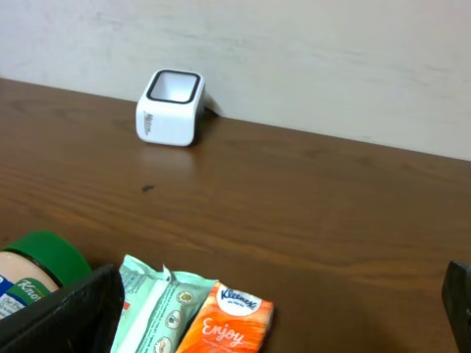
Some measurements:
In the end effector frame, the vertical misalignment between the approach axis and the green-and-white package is 0.11 metres down.
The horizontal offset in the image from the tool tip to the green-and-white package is 0.08 metres to the left.
